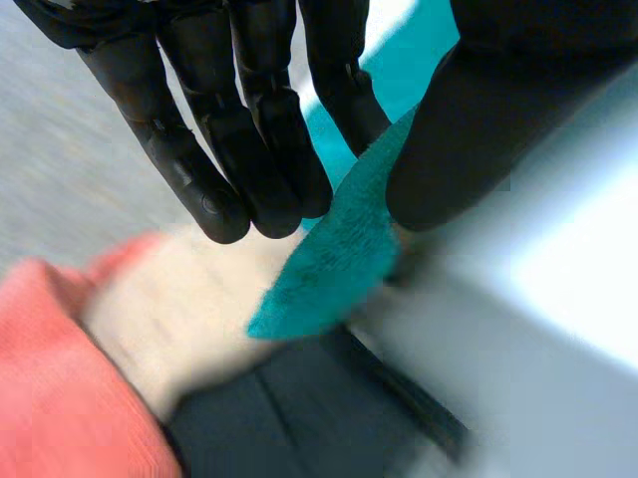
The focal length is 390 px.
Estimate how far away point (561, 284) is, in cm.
18.2
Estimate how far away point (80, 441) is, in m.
0.20
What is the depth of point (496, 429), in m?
0.17
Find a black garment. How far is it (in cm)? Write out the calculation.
Position in the image: (299, 418)
Edges: (181, 401), (437, 401)
Size in the image = 437 - 181 = 256 px
Real size ~ 13.5 cm
Distance = focal length * real size / size in the image = 390 * 13.5 / 256 = 20.6 cm
